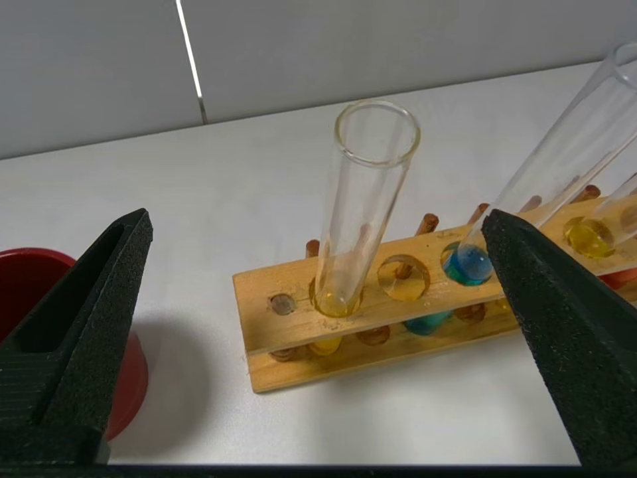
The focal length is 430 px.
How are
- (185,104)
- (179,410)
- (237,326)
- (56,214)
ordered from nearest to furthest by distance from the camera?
(179,410), (237,326), (56,214), (185,104)

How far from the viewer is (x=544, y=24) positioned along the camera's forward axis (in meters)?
0.368

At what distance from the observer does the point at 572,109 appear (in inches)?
4.73

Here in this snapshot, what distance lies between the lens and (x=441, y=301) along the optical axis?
18.7 cm

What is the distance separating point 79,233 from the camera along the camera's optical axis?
291mm

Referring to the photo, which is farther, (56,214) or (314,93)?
(314,93)

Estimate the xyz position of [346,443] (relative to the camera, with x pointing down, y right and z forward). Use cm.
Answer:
(11.1, 1.4, 23.5)

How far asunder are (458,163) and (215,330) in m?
0.222

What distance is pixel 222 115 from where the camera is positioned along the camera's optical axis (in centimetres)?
35.5

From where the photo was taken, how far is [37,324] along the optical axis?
76mm

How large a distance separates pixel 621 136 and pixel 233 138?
11.03 inches

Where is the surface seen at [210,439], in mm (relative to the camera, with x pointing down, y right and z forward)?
(110, -60, 230)

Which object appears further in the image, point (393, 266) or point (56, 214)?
point (56, 214)

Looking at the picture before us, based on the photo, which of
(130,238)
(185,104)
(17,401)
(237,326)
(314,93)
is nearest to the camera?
(17,401)

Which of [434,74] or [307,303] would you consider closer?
[307,303]

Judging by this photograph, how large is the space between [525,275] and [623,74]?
5.2 centimetres

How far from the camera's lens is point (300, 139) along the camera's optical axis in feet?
1.141

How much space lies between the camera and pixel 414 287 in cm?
19.3

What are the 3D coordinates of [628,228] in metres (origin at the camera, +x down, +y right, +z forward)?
(-0.005, 0.129, 0.189)

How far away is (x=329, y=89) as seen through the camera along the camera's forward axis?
1.194 feet

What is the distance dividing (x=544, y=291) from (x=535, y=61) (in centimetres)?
37.9

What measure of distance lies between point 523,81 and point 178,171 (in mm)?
313

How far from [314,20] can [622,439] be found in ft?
0.992
